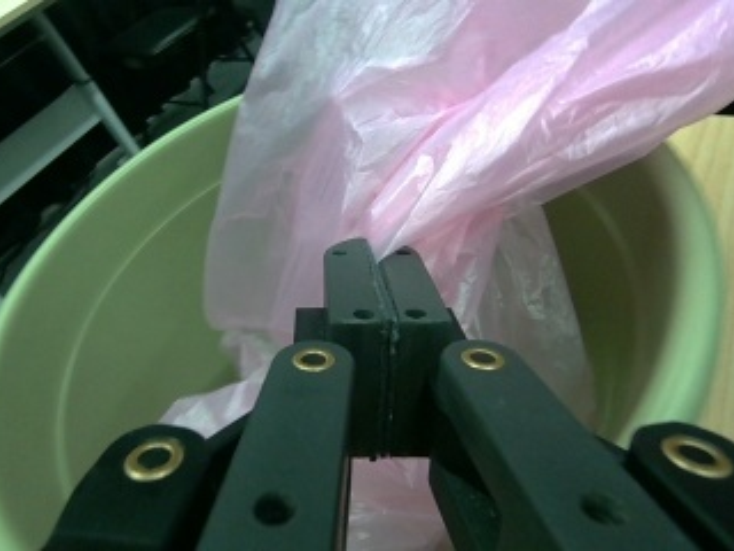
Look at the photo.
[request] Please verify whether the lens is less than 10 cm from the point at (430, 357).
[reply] yes
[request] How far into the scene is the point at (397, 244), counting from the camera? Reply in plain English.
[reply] The point at (397, 244) sits about 11.2 cm away.
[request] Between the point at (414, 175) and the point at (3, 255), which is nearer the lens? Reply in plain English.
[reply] The point at (414, 175) is the nearer one.
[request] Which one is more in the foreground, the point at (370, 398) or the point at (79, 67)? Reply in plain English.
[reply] It's the point at (370, 398).
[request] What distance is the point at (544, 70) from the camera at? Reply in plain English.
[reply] Depth: 11.7 cm.
